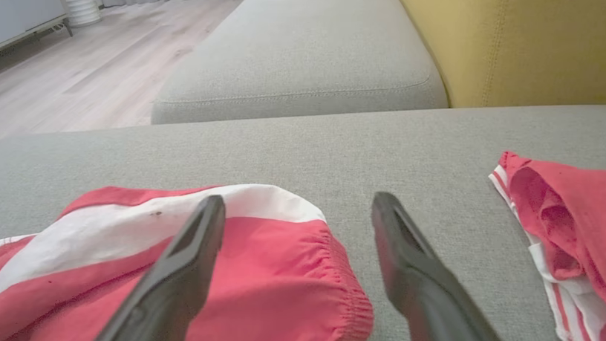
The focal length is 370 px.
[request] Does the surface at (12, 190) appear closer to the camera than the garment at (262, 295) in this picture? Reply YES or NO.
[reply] NO
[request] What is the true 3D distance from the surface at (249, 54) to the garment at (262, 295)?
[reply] 645 mm
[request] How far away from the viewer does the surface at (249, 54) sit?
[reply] 745 mm
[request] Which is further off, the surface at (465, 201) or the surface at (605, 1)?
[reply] the surface at (605, 1)
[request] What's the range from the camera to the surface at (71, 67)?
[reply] 2126 mm
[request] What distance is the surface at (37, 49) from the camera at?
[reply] 2649 mm
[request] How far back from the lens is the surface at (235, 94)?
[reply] 663 mm
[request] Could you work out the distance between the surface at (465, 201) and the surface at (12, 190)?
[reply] 481 mm
